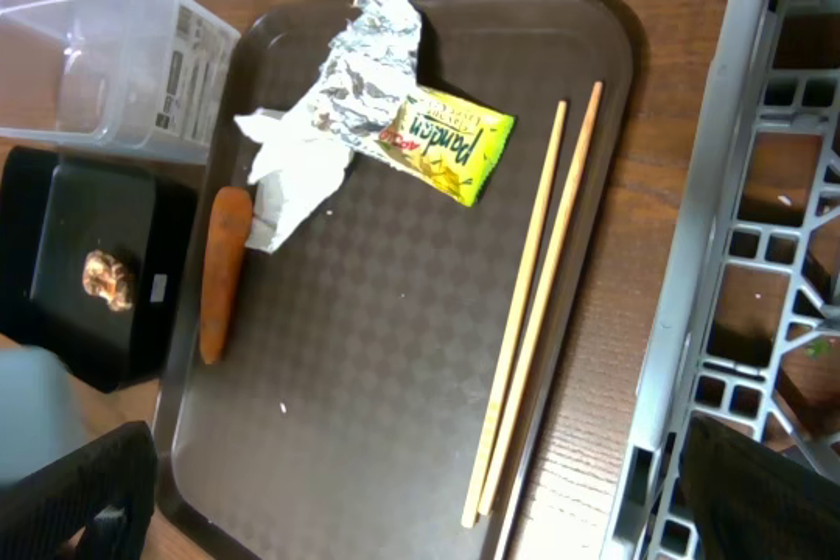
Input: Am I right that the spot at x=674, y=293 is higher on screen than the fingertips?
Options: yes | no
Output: yes
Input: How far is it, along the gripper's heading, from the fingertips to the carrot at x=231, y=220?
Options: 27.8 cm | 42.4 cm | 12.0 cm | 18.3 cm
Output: 27.8 cm
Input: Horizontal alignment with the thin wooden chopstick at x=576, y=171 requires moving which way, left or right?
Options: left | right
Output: right
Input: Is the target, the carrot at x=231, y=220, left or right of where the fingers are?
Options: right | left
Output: left
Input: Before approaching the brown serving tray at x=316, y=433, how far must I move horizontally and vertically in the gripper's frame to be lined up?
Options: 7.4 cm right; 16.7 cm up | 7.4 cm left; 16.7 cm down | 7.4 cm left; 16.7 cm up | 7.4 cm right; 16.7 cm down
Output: 7.4 cm left; 16.7 cm down
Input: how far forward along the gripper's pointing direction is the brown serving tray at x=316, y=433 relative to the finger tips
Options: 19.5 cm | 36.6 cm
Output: 19.5 cm
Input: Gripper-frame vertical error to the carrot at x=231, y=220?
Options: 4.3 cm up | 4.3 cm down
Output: 4.3 cm down
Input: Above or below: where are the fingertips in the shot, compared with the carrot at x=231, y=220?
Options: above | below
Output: below
